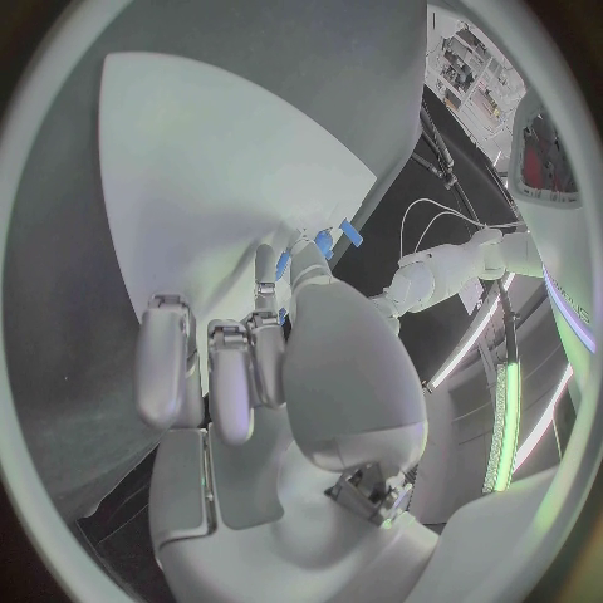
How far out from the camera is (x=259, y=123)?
0.165 ft

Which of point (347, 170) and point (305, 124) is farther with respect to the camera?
point (347, 170)

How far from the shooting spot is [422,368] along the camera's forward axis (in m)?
0.939

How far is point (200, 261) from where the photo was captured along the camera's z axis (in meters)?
0.080

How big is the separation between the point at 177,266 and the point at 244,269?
0.196ft

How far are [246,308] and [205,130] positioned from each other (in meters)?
0.162

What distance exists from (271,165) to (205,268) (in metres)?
0.057

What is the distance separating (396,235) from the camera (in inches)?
26.84

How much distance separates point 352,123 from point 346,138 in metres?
0.011

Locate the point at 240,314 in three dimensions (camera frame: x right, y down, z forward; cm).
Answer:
(-6.3, 1.2, 18.7)

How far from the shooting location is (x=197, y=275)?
0.085m

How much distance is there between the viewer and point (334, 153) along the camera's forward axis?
0.349 feet

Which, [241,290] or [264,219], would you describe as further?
[241,290]

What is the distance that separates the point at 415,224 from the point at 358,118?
74.0 centimetres

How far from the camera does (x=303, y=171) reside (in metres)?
0.095

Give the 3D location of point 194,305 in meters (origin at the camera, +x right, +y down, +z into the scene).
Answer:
(-0.067, 0.002, 0.101)

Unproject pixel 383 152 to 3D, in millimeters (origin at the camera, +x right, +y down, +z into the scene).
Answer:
(135, -182, 198)

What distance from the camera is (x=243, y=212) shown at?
0.268 ft

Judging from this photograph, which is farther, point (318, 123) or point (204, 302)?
point (204, 302)

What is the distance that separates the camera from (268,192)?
8.6 centimetres

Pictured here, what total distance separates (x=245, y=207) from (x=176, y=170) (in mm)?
43

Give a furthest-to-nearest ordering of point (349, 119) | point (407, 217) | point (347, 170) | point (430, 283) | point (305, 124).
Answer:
1. point (407, 217)
2. point (430, 283)
3. point (347, 170)
4. point (349, 119)
5. point (305, 124)

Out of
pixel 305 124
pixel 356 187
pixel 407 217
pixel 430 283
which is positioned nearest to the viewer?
pixel 305 124
